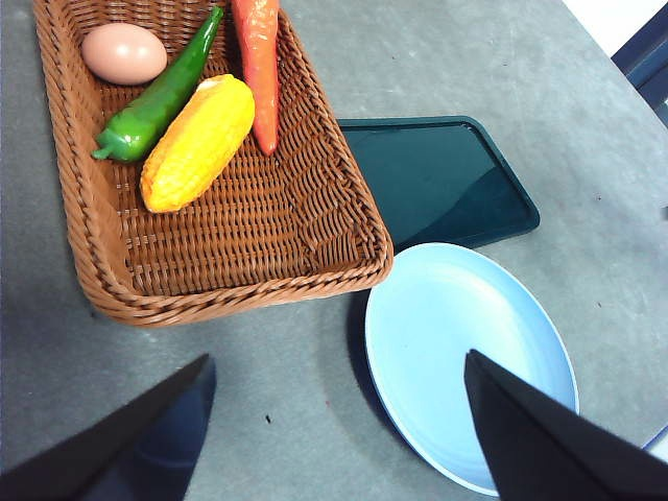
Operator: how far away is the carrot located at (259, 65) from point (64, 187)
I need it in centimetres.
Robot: 19.3 cm or so.
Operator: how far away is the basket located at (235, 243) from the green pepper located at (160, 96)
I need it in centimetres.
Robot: 12.1 cm or so.
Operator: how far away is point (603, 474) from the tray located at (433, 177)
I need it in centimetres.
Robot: 45.1 cm or so.
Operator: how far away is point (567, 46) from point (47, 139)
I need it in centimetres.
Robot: 88.2 cm or so.
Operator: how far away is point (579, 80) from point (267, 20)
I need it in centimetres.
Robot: 65.1 cm or so.
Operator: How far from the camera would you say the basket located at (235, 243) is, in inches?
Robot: Around 13.7 in.
